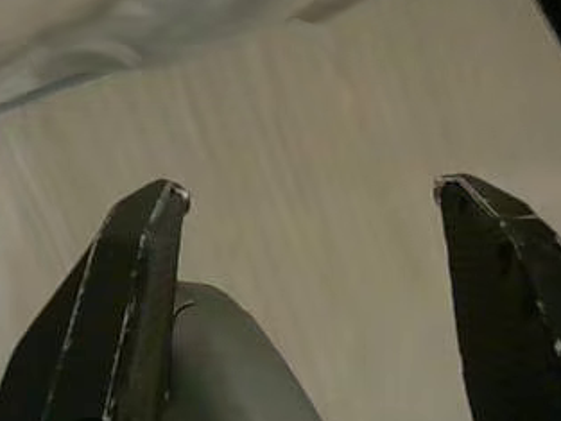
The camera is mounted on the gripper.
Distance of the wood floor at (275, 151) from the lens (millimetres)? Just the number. 807
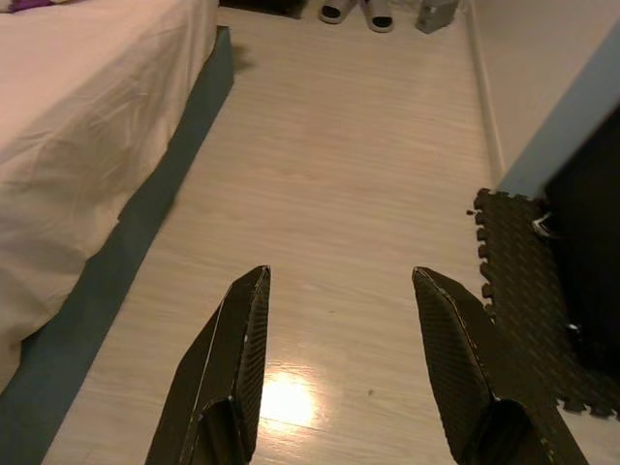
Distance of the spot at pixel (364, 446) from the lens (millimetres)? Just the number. 726
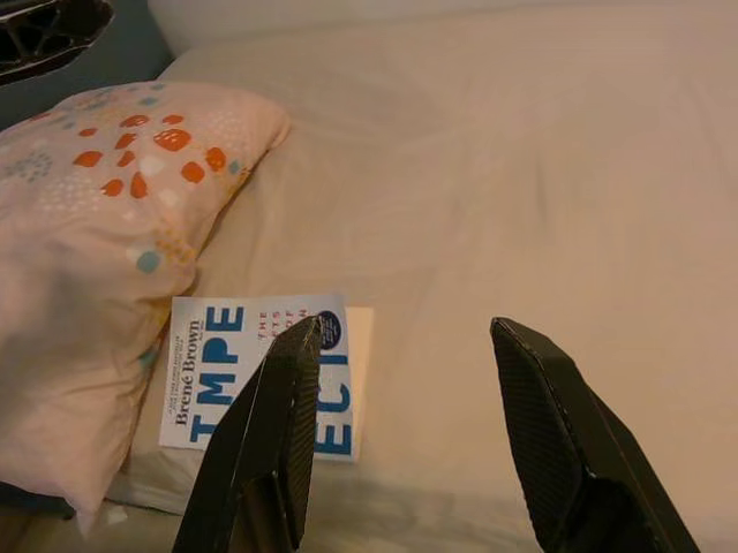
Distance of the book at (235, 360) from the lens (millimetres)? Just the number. 443
